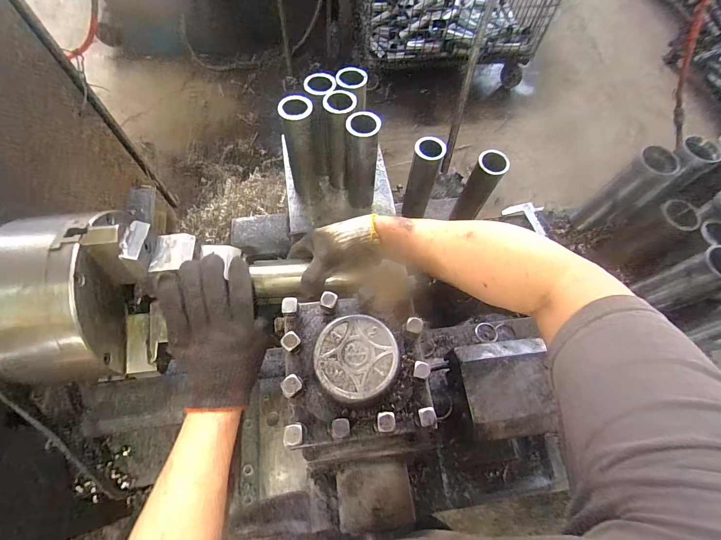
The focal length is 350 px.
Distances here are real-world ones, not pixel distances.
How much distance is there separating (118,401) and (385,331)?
0.47 meters

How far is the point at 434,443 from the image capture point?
1.531 feet

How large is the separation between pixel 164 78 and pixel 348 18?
108.2 centimetres

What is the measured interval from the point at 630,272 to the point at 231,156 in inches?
68.45

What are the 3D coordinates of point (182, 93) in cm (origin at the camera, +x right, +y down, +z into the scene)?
(-99.6, -98.8, 194.1)

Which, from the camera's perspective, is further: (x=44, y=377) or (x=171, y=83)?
(x=171, y=83)

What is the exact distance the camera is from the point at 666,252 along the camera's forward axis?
501 mm

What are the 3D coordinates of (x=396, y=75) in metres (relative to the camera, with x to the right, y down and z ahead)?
(0.198, -1.063, 1.895)

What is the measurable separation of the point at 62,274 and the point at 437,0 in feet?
6.65

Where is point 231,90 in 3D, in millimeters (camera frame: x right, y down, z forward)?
(-732, -1015, 1962)

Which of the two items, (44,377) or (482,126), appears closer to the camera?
(44,377)

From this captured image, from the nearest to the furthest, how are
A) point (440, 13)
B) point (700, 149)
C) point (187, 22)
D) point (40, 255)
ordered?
point (40, 255) < point (700, 149) < point (440, 13) < point (187, 22)

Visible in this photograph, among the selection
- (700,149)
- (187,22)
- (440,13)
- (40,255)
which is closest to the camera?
(40,255)

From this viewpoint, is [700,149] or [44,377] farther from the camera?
[700,149]

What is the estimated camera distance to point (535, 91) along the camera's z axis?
2055mm

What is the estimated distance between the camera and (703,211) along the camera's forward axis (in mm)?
524

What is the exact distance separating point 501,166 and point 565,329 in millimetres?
307

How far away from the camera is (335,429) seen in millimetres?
326

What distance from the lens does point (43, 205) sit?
22.01 inches

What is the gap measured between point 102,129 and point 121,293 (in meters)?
0.49

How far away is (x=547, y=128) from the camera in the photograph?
1700 mm

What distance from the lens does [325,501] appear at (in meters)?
0.47

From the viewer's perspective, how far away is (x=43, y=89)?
1.914ft
